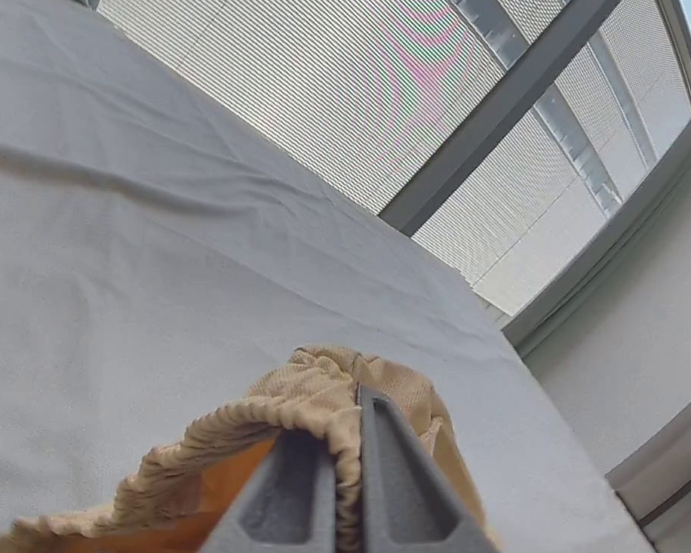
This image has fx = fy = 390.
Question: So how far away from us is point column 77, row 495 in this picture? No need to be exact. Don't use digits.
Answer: twenty centimetres

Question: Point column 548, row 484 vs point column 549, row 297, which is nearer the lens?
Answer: point column 548, row 484

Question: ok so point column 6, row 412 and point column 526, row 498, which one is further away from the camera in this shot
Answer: point column 526, row 498

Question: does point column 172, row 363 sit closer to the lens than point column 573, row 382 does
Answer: yes

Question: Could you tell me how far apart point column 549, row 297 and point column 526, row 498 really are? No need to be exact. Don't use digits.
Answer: one hundred fifty centimetres

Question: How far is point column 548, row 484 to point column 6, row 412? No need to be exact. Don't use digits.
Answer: eighty-one centimetres

